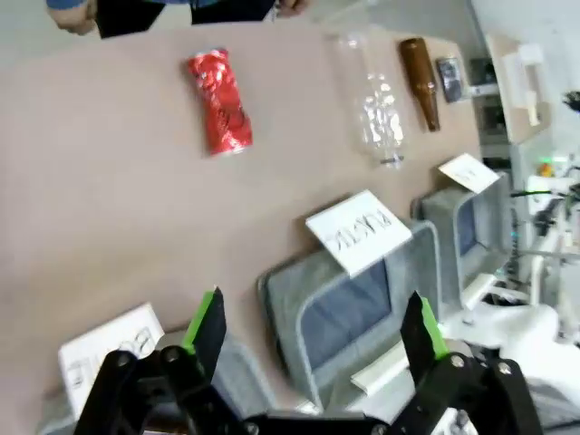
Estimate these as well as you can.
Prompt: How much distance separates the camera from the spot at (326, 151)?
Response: Estimated at 19 inches.

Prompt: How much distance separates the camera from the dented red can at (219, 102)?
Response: Estimated at 14 inches.

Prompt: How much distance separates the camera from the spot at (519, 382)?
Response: Estimated at 3 inches.

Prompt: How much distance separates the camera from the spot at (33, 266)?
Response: Estimated at 11 inches.

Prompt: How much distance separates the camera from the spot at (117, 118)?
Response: Estimated at 13 inches.

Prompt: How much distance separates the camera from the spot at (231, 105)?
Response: Estimated at 14 inches.

